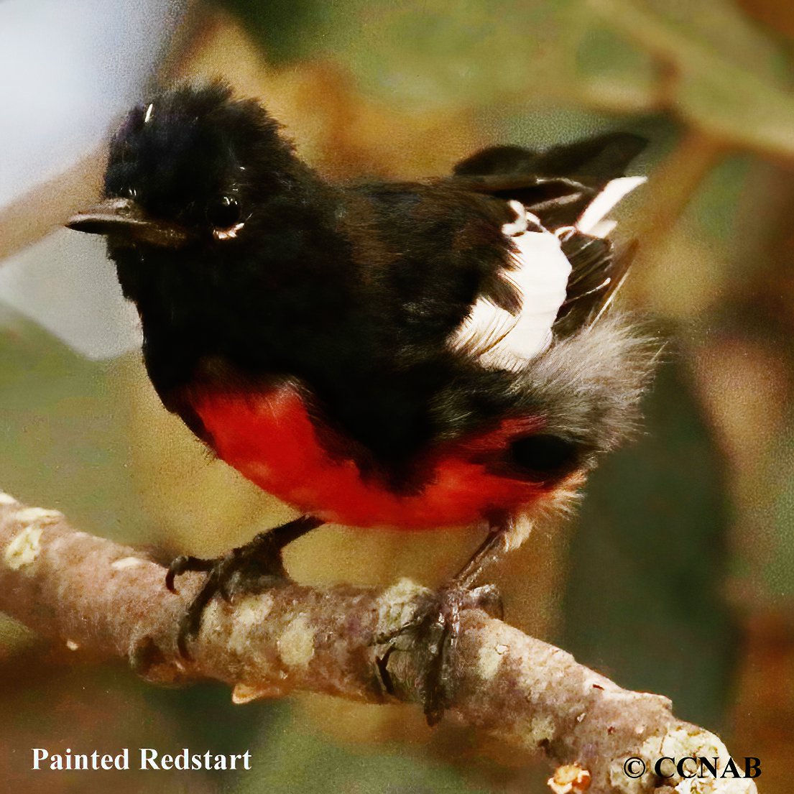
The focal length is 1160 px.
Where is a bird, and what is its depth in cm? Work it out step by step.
Position in the image: (377, 329)
Edge pixels: (77, 214), (634, 429)
Span in pixels = √((634 − 77)² + (429 − 214)²) = 597 px
Real span ≈ 7.8 cm
Depth = focal length × real span ÷ span in pixels = 1160 × 7.8 ÷ 597 = 15.2 cm
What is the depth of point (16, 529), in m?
0.163
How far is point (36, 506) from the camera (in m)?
0.161
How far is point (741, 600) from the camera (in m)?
0.163
